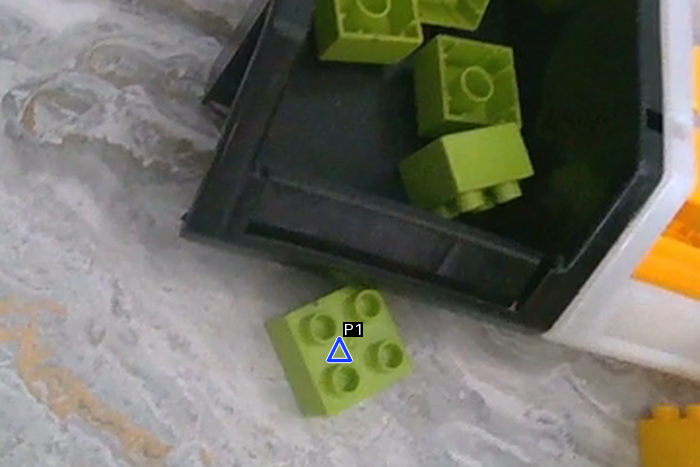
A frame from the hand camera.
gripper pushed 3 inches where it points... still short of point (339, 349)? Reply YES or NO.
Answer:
YES
